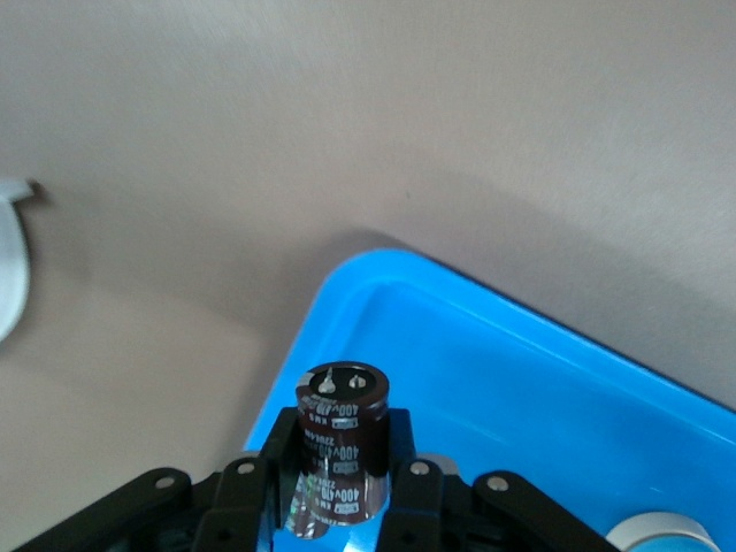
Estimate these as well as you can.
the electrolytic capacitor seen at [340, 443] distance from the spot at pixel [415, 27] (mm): 179
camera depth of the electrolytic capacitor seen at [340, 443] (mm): 135
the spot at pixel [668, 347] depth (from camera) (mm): 233
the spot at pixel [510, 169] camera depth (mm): 214
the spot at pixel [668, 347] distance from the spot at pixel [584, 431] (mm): 64
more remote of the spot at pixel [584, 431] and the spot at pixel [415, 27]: spot at pixel [584, 431]
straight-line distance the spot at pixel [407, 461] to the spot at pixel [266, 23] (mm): 198
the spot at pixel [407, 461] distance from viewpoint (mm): 122
